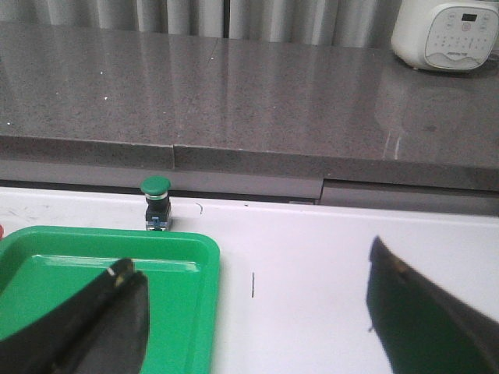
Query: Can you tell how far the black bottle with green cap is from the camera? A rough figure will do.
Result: 0.49 m.
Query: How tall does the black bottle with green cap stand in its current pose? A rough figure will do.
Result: 0.08 m.
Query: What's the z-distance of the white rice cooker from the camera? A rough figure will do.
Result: 0.84 m.
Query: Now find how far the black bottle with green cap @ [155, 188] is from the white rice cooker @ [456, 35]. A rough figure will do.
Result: 0.75 m.
